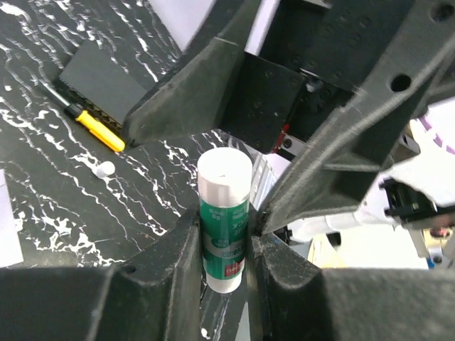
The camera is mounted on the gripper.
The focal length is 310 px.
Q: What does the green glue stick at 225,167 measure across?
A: 17 millimeters
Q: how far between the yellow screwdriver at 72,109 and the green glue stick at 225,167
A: 412 millimeters
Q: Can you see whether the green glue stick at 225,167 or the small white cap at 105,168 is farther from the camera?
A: the small white cap
